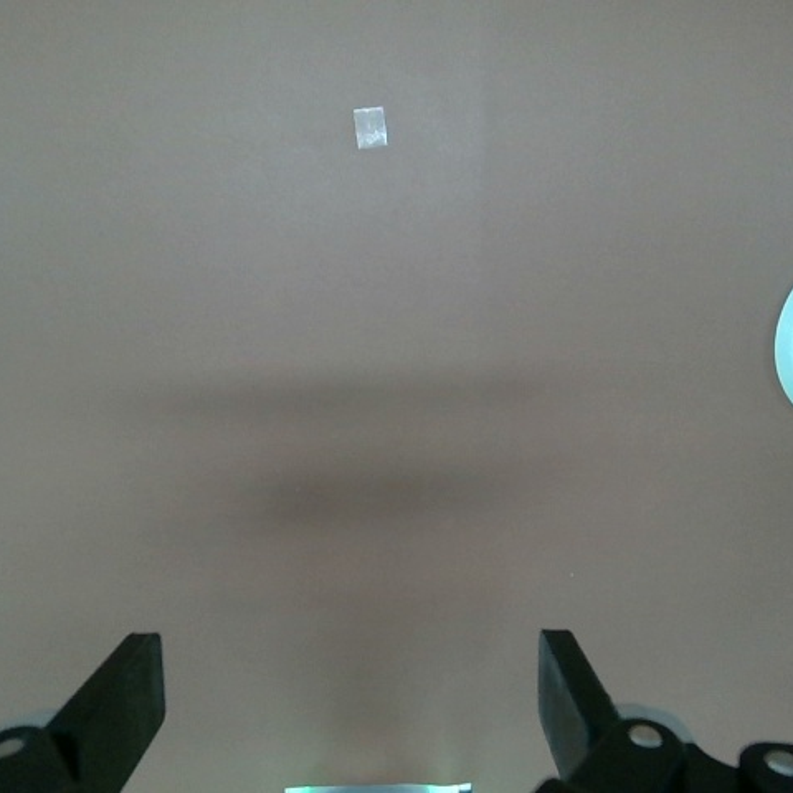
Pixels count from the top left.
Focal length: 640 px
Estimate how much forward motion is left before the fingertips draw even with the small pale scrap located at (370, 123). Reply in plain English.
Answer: Along the tool axis, the small pale scrap located at (370, 123) sits beyond the tool tip by 14.4 in.
